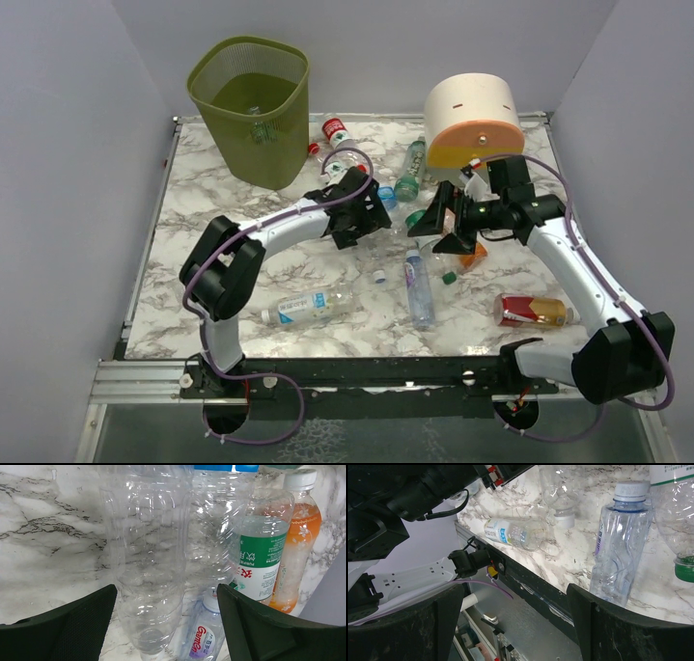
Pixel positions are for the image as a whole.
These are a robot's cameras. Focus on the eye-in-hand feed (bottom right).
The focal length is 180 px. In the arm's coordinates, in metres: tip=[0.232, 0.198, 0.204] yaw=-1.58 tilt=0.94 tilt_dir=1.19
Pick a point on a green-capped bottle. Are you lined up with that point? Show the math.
Green-capped bottle: at (683, 569)
Spot straight below the gripper: (602, 541)
Offset right in the image ≈ 0.083 m
Offset up in the image ≈ -0.004 m
Image right, in the arm's axes = (cos(yaw), sin(yaw)) = (cos(-1.58), sin(-1.58)) = (-0.009, -1.000)
Image up, in the arm's axes = (-sin(yaw), cos(yaw)) = (1.000, -0.009)
Move = offset right × image right + offset up × image up = 0.083 × (-0.009, -1.000) + (-0.004) × (1.000, -0.009) = (-0.005, -0.083) m
New position = tip + move = (0.232, 0.198) + (-0.005, -0.083) = (0.227, 0.115) m
Length of the move = √((-0.005)² + (-0.083)²) = 0.083 m
Lined up (within 0.02 m)? 0.083 ≥ 0.02, so no
